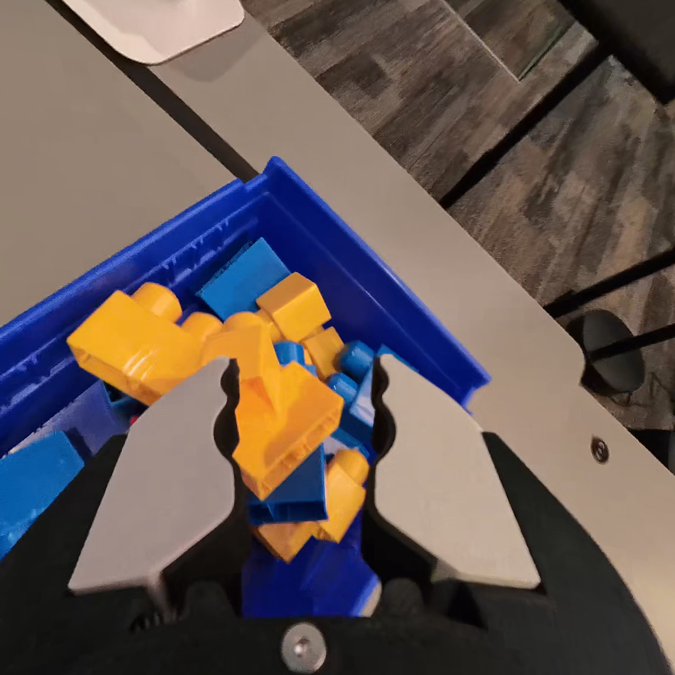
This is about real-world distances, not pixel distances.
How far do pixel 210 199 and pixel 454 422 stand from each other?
0.637 ft

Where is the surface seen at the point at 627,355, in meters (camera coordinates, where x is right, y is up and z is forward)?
(1.240, -0.097, 1.747)

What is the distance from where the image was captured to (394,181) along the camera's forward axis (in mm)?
469

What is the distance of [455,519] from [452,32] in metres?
2.722

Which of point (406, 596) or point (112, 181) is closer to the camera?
point (406, 596)

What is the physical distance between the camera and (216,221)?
0.812 feet

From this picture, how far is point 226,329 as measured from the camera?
8.95 inches

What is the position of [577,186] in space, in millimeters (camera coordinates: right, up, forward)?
(1249, 768, 2222)

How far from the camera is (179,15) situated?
15.98 inches

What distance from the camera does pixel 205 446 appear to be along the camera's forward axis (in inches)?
3.30

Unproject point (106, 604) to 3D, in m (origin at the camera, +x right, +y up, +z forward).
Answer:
(-0.036, -0.041, 0.052)

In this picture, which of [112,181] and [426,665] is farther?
[112,181]

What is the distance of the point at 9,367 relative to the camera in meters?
0.171

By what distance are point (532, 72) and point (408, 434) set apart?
9.850 ft

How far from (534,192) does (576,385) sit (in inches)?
71.47

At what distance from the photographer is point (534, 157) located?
2.134m

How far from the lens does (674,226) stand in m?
2.566

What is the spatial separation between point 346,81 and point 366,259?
172.1 cm

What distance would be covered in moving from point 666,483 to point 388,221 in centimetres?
52.8

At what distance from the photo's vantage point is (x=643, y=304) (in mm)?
2085
